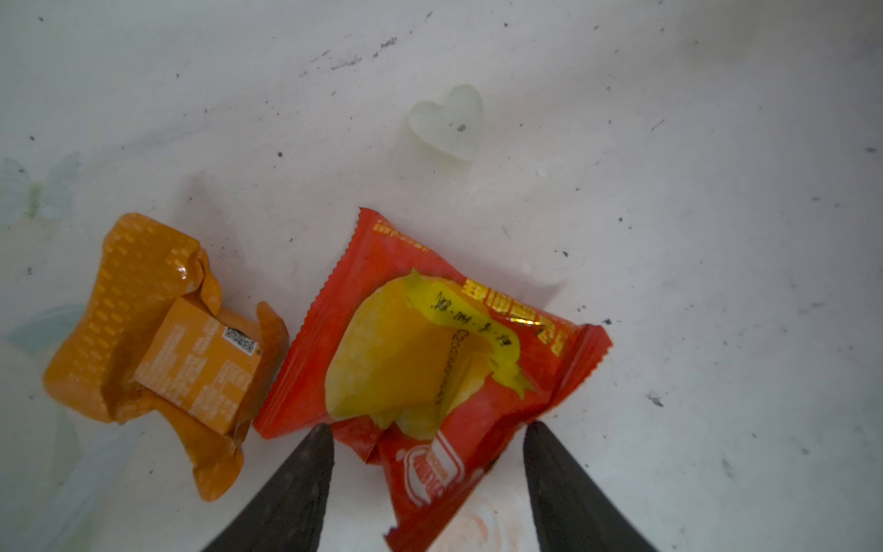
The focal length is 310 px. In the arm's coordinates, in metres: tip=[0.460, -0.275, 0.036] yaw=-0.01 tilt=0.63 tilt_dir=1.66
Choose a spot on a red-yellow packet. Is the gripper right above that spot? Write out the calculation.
Red-yellow packet: at (378, 380)
Going straight down, the gripper lands at: (432, 442)
Offset right in the picture ≈ -0.017 m
Offset up in the picture ≈ 0.018 m
Picture right, in the arm's axes = (cos(yaw), sin(yaw)) = (cos(-0.01), sin(-0.01)) = (1.000, -0.010)
Picture up, in the arm's axes = (-sin(yaw), cos(yaw)) = (0.010, 1.000)
Move = offset right × picture right + offset up × picture up = -0.017 × (1.000, -0.010) + 0.018 × (0.010, 1.000) = (-0.017, 0.018) m
Target = tip + move = (0.460, -0.275) + (-0.017, 0.018) = (0.443, -0.257) m
Length of the move = √((-0.017)² + 0.018²) = 0.025 m
Lined up (within 0.02 m)? 0.025 ≥ 0.02, so no
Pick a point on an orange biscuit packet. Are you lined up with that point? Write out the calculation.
Orange biscuit packet: at (154, 280)
Going straight down, the gripper lands at: (432, 442)
Offset right in the picture ≈ -0.098 m
Offset up in the picture ≈ 0.048 m
Picture right, in the arm's axes = (cos(yaw), sin(yaw)) = (cos(-0.01), sin(-0.01)) = (1.000, -0.010)
Picture up, in the arm's axes = (-sin(yaw), cos(yaw)) = (0.010, 1.000)
Move = offset right × picture right + offset up × picture up = -0.098 × (1.000, -0.010) + 0.048 × (0.010, 1.000) = (-0.098, 0.049) m
Target = tip + move = (0.460, -0.275) + (-0.098, 0.049) = (0.362, -0.226) m
Length of the move = √((-0.098)² + 0.049²) = 0.110 m
Lined up (within 0.02 m)? 0.110 ≥ 0.02, so no
